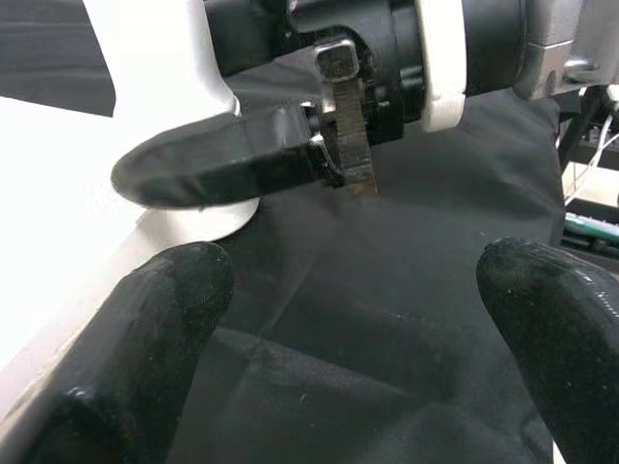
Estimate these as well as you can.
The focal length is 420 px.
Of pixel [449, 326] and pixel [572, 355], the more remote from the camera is pixel [449, 326].
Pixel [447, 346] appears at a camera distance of 14.2 cm.
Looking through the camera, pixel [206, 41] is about 12.8 cm away.
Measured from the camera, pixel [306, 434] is 12.2 cm away.
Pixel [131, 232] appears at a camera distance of 15.1 cm.
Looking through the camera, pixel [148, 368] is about 6.0 cm away.
